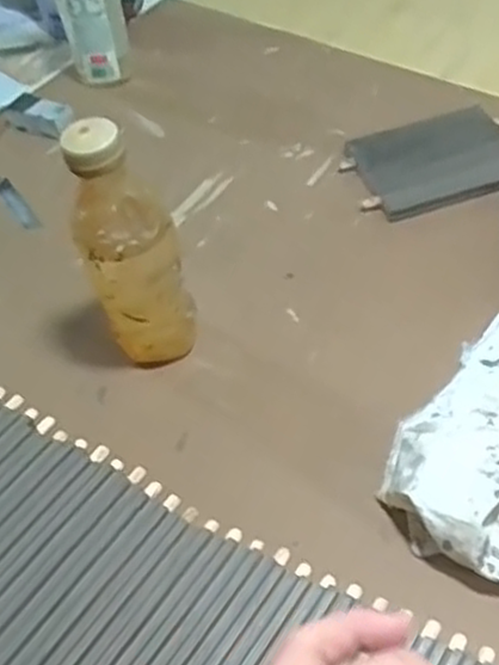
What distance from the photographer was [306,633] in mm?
253

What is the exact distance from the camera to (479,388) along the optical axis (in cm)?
62.2

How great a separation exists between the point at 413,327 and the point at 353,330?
0.163 ft

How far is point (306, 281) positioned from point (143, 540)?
13.41 inches

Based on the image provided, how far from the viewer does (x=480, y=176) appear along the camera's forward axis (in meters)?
0.786

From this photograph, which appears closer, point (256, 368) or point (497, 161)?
point (256, 368)

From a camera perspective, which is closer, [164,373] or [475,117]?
[164,373]

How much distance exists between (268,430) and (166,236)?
6.55 inches

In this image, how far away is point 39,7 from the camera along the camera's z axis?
104.1cm

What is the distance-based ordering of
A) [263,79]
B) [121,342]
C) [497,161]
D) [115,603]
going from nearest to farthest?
1. [115,603]
2. [121,342]
3. [497,161]
4. [263,79]

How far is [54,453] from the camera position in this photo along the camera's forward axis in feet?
1.661

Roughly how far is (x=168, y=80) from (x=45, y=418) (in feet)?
1.786

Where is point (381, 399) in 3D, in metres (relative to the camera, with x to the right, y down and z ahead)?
(0.103, 0.052, 0.641)

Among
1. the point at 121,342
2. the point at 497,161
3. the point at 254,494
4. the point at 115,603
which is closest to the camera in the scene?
the point at 115,603

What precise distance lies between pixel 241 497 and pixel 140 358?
0.159 metres

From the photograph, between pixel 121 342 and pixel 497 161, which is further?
pixel 497 161

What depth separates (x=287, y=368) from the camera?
0.676 meters

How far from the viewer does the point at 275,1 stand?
105.1cm

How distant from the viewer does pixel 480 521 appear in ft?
1.696

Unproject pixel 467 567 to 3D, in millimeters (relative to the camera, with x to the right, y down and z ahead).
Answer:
(143, 155, 531)

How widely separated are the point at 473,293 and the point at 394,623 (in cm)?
48.1

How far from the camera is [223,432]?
642 millimetres

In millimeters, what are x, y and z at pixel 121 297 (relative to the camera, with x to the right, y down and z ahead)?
(-96, -26, 628)
